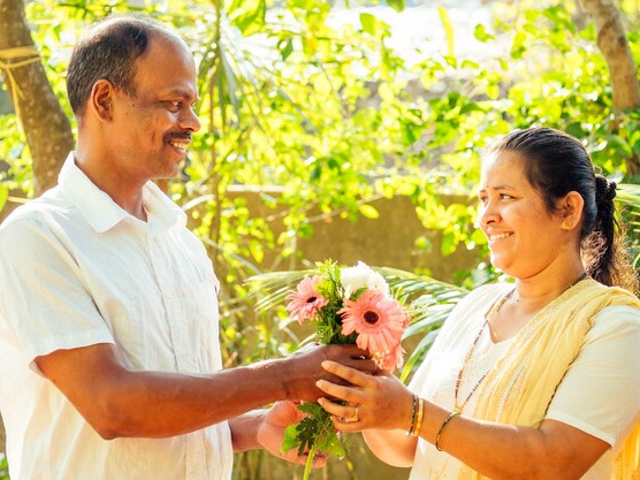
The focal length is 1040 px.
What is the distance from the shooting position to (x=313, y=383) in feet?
7.62

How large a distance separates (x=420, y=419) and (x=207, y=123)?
9.30 feet

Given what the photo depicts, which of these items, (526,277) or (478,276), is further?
(478,276)

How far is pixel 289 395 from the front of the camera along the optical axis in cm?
230

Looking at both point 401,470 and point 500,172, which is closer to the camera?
point 500,172

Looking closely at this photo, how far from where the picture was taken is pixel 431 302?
142 inches

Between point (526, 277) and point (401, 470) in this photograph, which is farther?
point (401, 470)

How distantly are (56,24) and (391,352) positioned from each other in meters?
2.90

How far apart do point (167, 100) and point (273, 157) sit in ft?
9.62

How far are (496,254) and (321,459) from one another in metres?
0.66

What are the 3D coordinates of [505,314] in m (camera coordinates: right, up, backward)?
(0.47, -0.19, -2.63)

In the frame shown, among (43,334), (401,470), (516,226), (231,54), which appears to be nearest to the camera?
(43,334)

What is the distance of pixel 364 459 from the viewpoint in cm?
512

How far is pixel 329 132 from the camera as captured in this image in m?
5.16

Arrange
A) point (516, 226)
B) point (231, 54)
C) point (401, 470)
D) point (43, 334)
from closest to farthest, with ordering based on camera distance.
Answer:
point (43, 334) < point (516, 226) < point (231, 54) < point (401, 470)

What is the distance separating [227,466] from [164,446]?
0.26 metres

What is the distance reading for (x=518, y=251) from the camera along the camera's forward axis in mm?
2482

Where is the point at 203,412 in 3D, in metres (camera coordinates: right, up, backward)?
(-0.24, -0.36, -2.15)

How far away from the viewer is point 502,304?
2.68m

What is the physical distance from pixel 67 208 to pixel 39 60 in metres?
1.61

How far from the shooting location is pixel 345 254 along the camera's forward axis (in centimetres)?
530

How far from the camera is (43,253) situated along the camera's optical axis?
2137 mm

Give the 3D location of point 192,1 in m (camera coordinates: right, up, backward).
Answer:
(-0.63, 1.18, -5.18)
